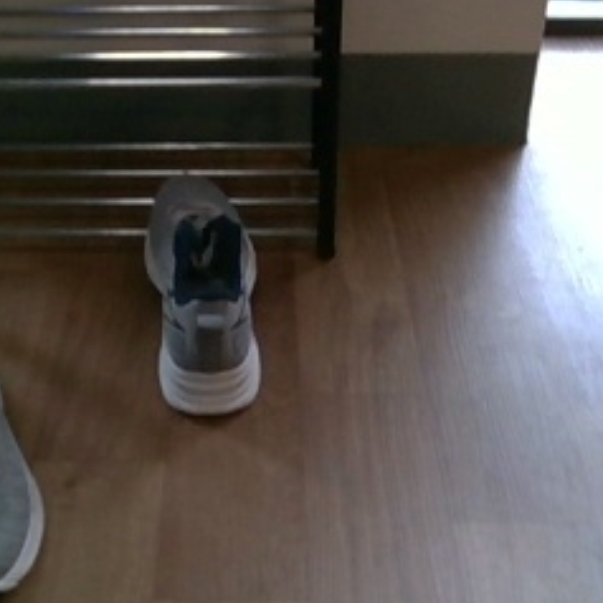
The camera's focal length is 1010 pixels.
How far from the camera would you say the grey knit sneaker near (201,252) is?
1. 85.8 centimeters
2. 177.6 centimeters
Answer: 1
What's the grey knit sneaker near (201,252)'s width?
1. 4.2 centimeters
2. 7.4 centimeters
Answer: 2
